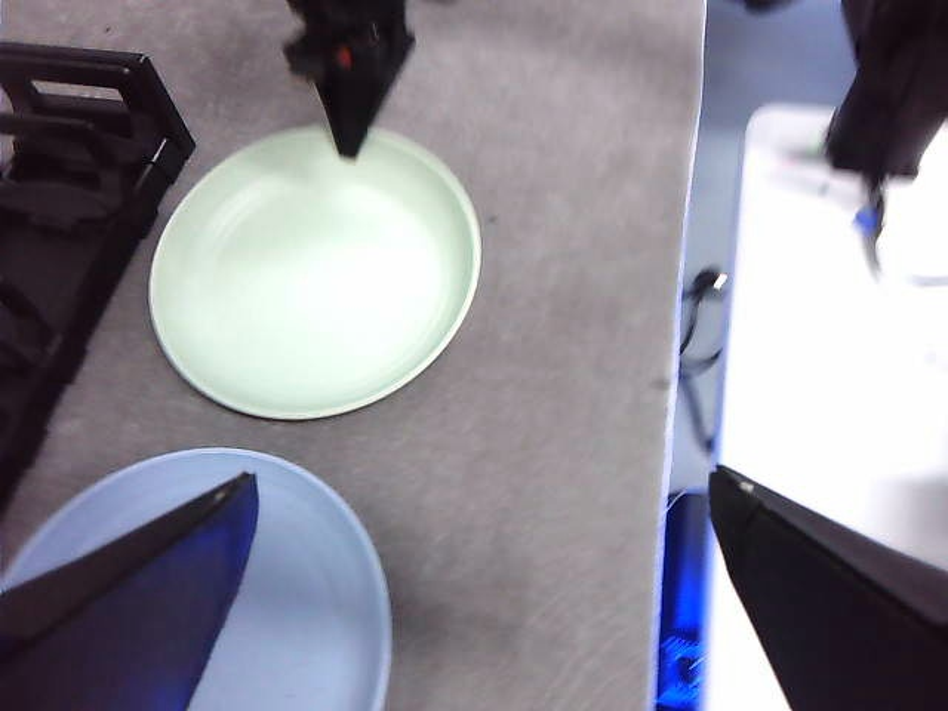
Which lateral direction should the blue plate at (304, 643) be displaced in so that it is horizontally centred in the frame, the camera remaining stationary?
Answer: right
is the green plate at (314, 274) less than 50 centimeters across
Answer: yes
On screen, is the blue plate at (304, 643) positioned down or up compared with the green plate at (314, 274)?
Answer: down
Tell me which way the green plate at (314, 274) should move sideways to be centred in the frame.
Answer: right
